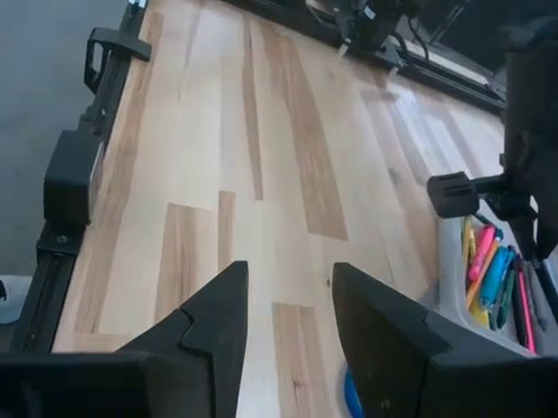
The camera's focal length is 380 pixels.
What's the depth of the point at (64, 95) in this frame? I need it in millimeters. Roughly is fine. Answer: 1412 mm or so.
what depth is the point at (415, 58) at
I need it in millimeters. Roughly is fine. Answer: The camera is 731 mm from the point at (415, 58).
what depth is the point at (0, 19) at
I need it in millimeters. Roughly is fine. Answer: About 1501 mm from the camera.
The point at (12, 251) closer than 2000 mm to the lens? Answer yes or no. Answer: yes
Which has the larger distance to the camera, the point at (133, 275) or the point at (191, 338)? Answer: My answer is the point at (133, 275).
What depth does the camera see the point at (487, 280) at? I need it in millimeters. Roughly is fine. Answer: It's about 392 mm away.
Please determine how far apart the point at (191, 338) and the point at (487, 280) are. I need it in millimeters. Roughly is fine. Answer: They're about 403 mm apart.
